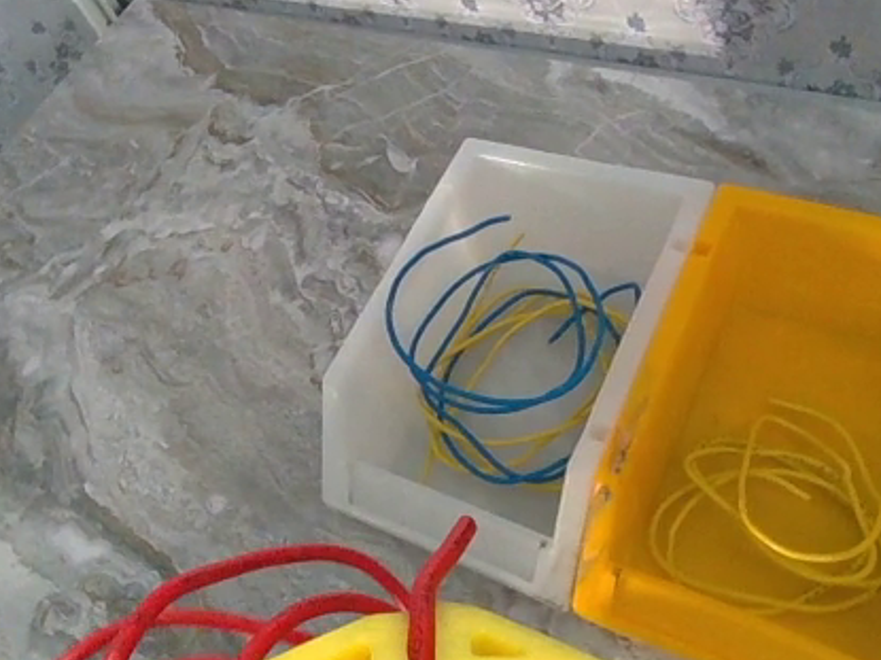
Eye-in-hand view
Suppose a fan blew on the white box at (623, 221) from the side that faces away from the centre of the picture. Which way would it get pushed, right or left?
left
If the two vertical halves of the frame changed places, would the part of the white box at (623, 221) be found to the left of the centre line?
yes
